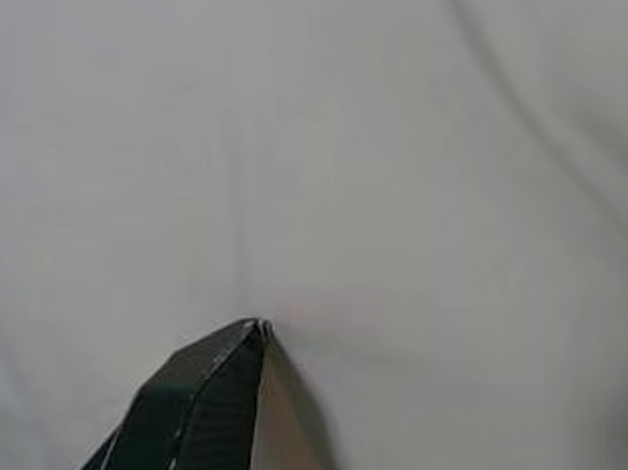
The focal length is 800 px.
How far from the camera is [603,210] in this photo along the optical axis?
10.2 centimetres

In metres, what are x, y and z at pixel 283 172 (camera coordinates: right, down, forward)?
(-0.004, -0.009, 0.121)

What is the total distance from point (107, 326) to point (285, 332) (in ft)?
0.101

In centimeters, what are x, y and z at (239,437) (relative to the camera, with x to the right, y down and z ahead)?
(-0.9, 2.5, 10.0)

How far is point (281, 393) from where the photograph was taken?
0.380 ft

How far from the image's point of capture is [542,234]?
0.108 meters

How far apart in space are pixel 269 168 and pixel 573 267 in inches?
1.86

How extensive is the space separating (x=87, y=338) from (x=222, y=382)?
44 millimetres

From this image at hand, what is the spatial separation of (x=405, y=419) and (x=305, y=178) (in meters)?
0.038

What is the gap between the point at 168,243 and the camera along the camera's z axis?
0.126 metres

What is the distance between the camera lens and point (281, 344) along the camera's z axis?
11.6cm

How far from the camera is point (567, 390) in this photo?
0.101 meters

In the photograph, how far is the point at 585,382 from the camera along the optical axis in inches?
3.97

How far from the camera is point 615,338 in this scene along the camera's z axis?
101 mm

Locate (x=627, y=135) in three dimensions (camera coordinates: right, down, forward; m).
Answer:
(0.042, -0.013, 0.102)

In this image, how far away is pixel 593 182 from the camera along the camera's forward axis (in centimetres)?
10.4
